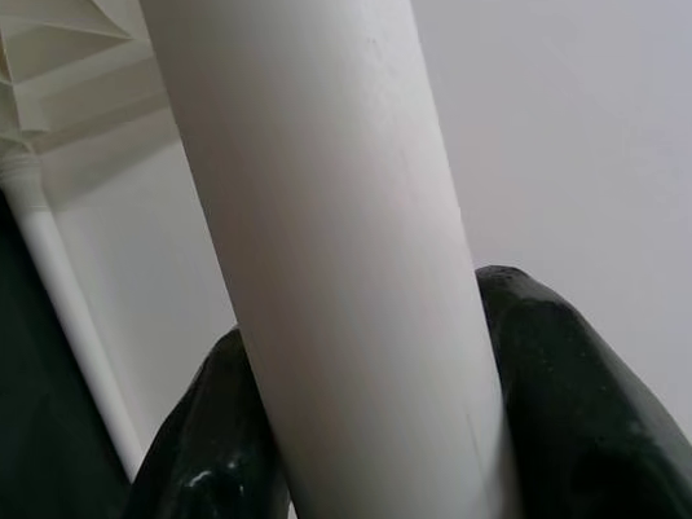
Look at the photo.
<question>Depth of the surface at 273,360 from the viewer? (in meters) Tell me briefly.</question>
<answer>It's roughly 0.062 metres from the lens.</answer>
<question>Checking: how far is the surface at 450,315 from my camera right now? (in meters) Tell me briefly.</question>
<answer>Approximately 0.061 metres.</answer>
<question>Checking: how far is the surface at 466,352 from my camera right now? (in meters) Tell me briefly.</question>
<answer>I'd say 0.061 metres.</answer>
